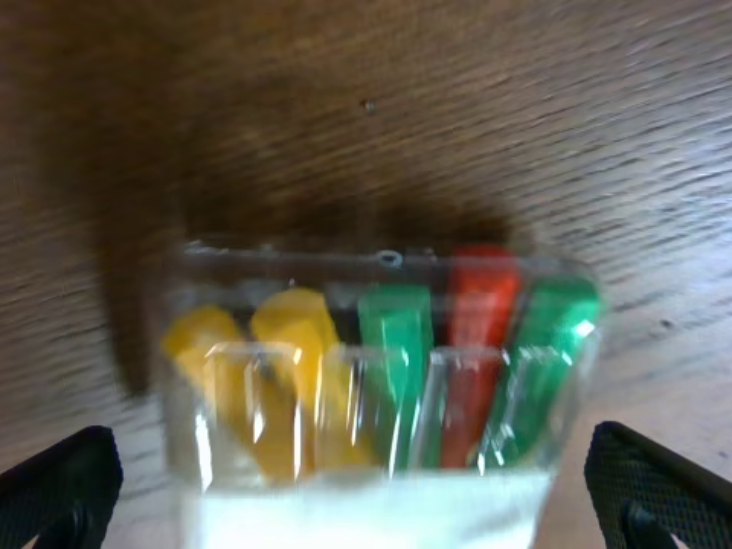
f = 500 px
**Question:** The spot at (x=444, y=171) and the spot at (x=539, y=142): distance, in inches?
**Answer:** 0.6 in

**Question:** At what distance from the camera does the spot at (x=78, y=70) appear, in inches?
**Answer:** 2.7 in

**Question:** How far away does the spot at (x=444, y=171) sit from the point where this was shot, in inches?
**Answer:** 3.2 in

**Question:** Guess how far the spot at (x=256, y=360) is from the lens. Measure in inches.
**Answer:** 2.8 in

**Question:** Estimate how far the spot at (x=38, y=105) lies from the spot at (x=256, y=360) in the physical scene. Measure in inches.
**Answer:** 1.9 in

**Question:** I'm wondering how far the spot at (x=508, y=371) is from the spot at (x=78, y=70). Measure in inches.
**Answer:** 3.0 in

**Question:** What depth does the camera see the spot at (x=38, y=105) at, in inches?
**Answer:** 2.8 in

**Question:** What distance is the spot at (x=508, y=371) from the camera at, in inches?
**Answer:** 3.0 in

